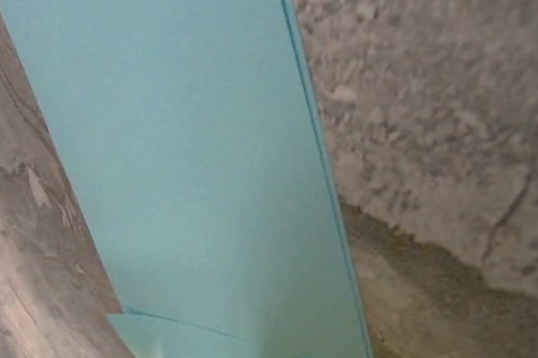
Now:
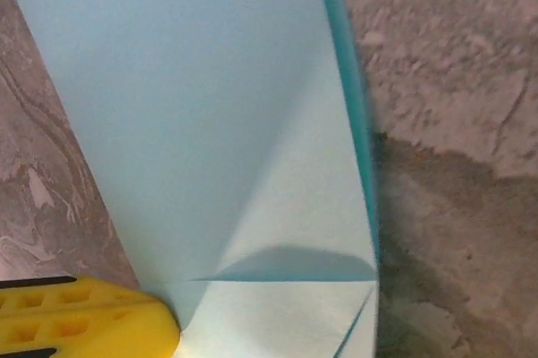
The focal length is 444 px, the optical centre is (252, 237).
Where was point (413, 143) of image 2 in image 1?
[390, 225]
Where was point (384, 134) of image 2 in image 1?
[358, 207]
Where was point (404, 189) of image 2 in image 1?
[380, 274]
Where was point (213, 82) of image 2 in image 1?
[180, 114]
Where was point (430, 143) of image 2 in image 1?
[410, 229]
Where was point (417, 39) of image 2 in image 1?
[395, 103]
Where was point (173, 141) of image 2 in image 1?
[147, 169]
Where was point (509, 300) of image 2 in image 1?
out of view
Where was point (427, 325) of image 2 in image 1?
out of view
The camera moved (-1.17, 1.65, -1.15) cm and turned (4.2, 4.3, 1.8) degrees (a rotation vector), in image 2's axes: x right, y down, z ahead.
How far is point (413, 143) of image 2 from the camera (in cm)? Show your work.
Same point in image 1: (390, 225)
Lens distortion: small
Without the rotation = (390, 225) rotated by (-4.2, -4.3, -1.8) degrees = (354, 254)
Shift in y = 254 − 143 = 111 px
Pixels from centre = 254 − 237 = 17 px
Depth = (focal length × move down − pixels from centre × move ahead) / shift = (444 × 1.65 − 17 × (-1.15)) / 111 = (732.6 − (-19.55)) / 111 = 752.15 / 111 = 6.8 cm
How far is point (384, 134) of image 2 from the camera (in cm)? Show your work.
Same point in image 1: (358, 207)
Lens distortion: small
Without the rotation = (358, 207) rotated by (-4.2, -4.3, -1.8) degrees = (323, 237)
Shift in y = 237 − 134 = 103 px
Pixels from centre = 237 − 237 = 0 px
Depth = (focal length × move down − pixels from centre × move ahead) / shift = (444 × 1.65 − 0 × (-1.15)) / 103 = (732.6 − 0) / 103 = 732.6 / 103 = 7.1 cm
